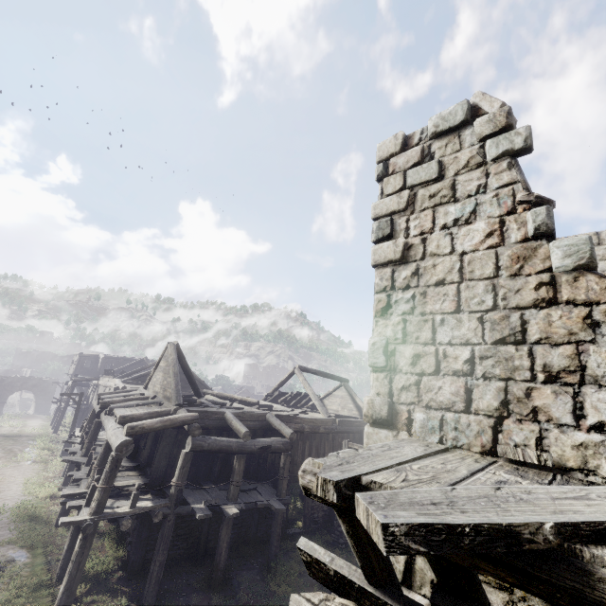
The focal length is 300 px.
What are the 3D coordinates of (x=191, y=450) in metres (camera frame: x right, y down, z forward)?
(-4.20, 5.56, 11.44)

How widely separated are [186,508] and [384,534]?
12280 mm

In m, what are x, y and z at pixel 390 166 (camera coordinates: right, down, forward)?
(1.53, -2.39, 5.29)

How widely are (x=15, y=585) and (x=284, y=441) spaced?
975 cm

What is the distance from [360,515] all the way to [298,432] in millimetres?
16225

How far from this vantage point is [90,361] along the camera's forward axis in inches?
1789

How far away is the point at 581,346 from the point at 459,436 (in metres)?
1.60

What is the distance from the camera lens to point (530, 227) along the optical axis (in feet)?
11.9

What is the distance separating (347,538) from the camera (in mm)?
2648

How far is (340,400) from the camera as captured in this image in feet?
81.7

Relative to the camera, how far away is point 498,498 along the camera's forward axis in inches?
68.6

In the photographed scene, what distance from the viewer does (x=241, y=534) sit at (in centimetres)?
1397

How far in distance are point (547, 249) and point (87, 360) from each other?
2170 inches

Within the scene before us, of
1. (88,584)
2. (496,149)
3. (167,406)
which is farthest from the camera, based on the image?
(167,406)

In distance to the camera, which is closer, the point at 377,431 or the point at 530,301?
the point at 530,301

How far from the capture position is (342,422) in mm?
18781

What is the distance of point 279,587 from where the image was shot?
1141 centimetres

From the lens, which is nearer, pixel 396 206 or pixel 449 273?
pixel 449 273

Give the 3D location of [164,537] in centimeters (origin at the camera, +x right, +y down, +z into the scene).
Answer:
(-470, 794, 1027)

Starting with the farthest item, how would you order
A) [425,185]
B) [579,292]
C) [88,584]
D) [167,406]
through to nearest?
[167,406], [88,584], [425,185], [579,292]

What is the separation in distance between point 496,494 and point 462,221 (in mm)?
3519

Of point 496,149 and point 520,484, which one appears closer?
point 520,484

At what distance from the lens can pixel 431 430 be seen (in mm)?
3838
